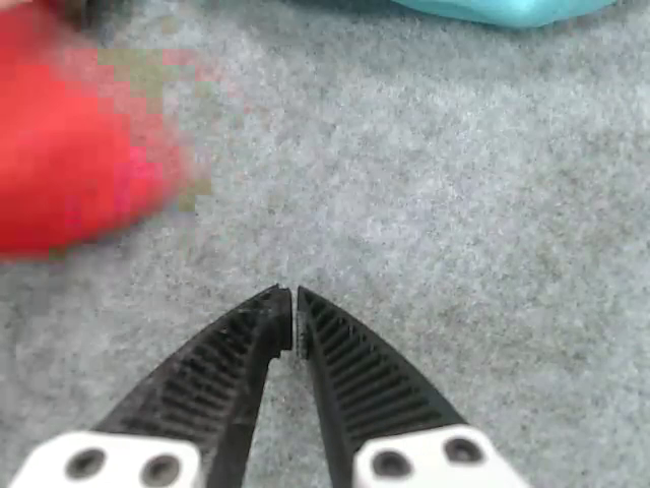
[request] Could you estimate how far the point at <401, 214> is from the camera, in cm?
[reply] About 14.1 cm
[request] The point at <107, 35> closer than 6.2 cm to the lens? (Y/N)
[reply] N
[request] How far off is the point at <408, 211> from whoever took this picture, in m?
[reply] About 0.141 m
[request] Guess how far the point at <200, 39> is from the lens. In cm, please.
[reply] About 14.0 cm
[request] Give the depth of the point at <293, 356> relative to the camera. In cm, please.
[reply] About 13.6 cm
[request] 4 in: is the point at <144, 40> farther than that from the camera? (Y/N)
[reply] Y
